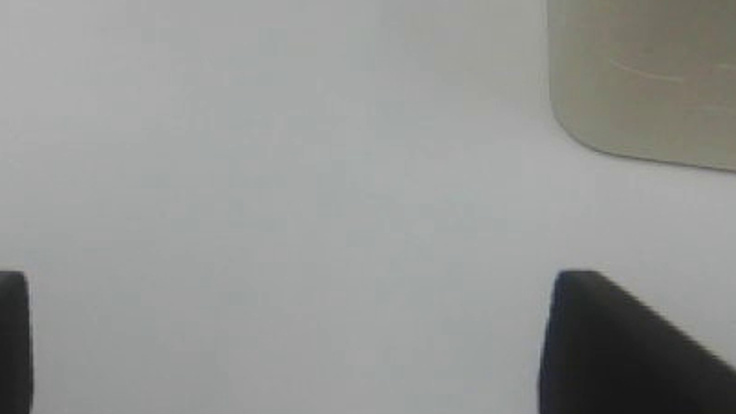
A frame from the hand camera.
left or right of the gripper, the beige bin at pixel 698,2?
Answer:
right
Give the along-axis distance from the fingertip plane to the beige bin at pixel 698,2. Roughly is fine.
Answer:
0.23m
